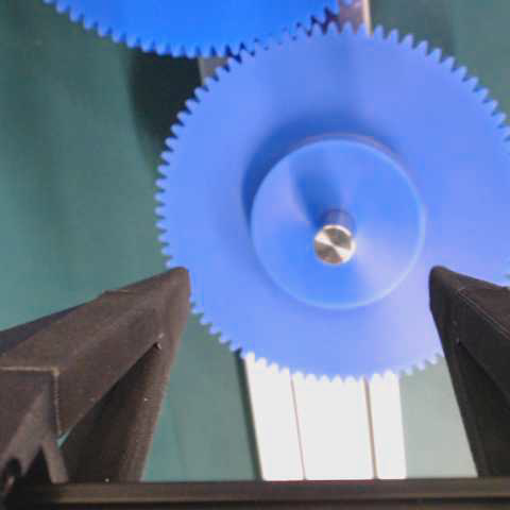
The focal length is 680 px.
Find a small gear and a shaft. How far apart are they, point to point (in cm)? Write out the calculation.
Small gear: at (343, 202), depth ≈ 21.4 cm
Shaft: at (334, 241), depth ≈ 19.9 cm
Gap in the image plane ≈ 1.3 cm
Depth gap = 21.4 - 19.9 = 1.5 cm
Distance = sqrt(gap in the image plane^2 + depth gap^2) = sqrt(1.3^2 + 1.5^2) = 2.0 cm
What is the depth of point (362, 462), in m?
0.31
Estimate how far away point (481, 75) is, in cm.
25.5
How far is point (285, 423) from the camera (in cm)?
30.2
